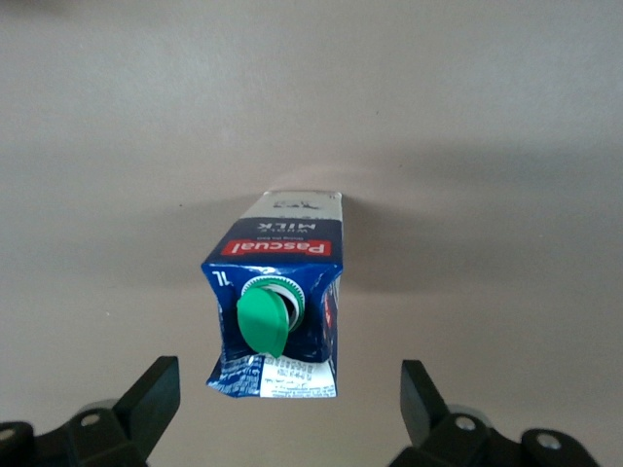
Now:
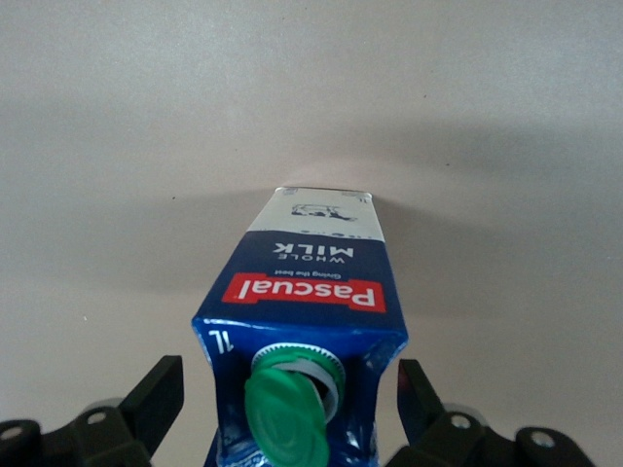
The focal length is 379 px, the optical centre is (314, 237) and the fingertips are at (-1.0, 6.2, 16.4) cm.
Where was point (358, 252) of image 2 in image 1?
[319, 226]
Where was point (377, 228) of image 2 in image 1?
[338, 213]
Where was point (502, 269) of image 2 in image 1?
[452, 250]
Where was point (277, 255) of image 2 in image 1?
[260, 230]
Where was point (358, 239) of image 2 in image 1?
[321, 219]
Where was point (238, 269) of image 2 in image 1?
[232, 238]
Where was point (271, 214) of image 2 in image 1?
[257, 208]
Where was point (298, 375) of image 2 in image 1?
[271, 292]
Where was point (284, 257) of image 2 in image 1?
[265, 230]
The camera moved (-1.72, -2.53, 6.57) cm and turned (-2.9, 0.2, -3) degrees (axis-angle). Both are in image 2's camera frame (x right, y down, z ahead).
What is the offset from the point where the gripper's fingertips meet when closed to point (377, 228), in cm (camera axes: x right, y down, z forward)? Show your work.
Match in image 1: (338, 213)
Lens distortion: small
With the camera's turn undone = (338, 213) rotated by (2.9, -0.2, 3) degrees = (339, 195)
Disparity in x = 339 - 377 = -38 px
Pixels from centre = 339 - 314 = 25 px
Depth = (focal length * move right - pixels from centre * move ahead) / disparity = (379 * (-1.72) - 25 * 6.57) / (-38) = (-651.88 - 164.25) / (-38) = -816.13 / (-38) = 21.5 cm
Right of the camera = (x - centre x) * depth / focal length = (377 - 314) * 21.5 / 379 = 3.6 cm
Down from the camera = (y - centre y) * depth / focal length = (228 - 237) * 21.5 / 379 = -0.5 cm
From the fingertips = (right, down, depth) - fingertips = (3.6, -0.5, 21.5) - (-1.0, 6.2, 16.4) = (4.6, -6.7, 5.1) cm
Between the fingers? no
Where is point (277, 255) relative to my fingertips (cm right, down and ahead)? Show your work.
Match in image 1: (260, 230)
Lens distortion: small
With the camera's turn undone = (260, 230) rotated by (2.9, -0.2, 3) degrees = (259, 208)
Disparity in y = 208 - 255 = -47 px
Pixels from centre = 208 - 237 = -29 px
Depth = (focal length * move down - pixels from centre * move ahead) / disparity = (379 * (-2.53) - (-29) * 6.57) / (-47) = (-958.87 - (-190.53)) / (-47) = -768.34 / (-47) = 16.3 cm
Right of the camera = (x - centre x) * depth / focal length = (277 - 314) * 16.3 / 379 = -1.6 cm
Down from the camera = (y - centre y) * depth / focal length = (255 - 237) * 16.3 / 379 = 0.8 cm
From the fingertips = (right, down, depth) - fingertips = (-1.6, 0.8, 16.3) - (-1.0, 6.2, 16.4) = (-0.6, -5.4, -0.1) cm
Between the fingers? no
